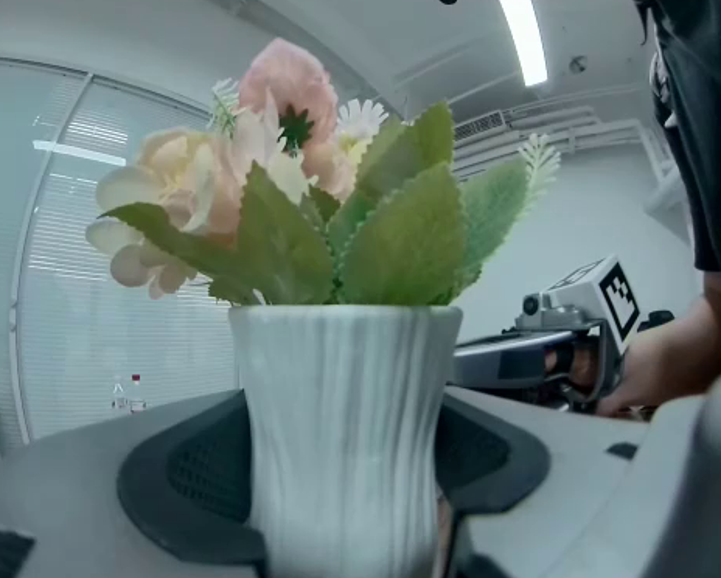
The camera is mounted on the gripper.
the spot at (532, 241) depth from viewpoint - 238.7 cm
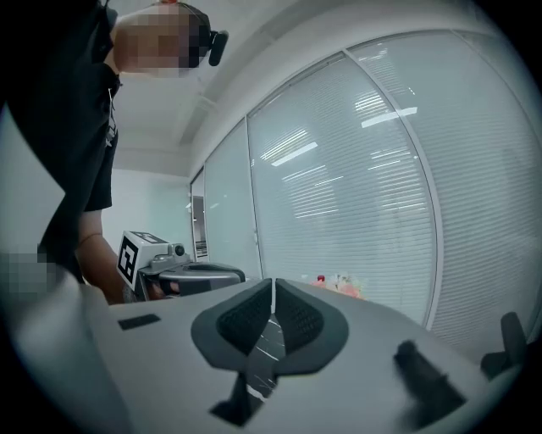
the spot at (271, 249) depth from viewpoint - 94.9 cm
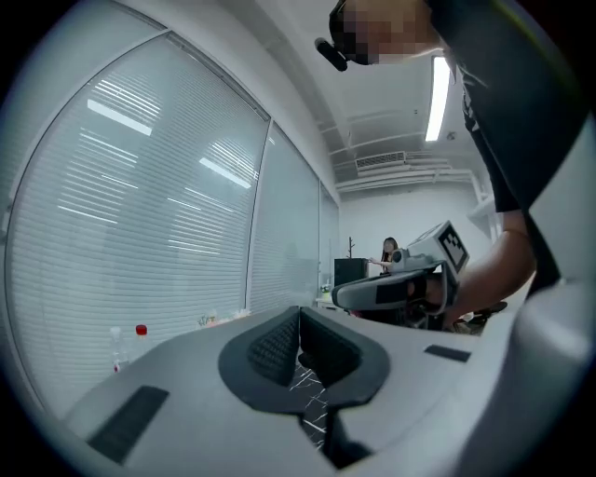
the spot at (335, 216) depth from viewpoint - 273.9 cm
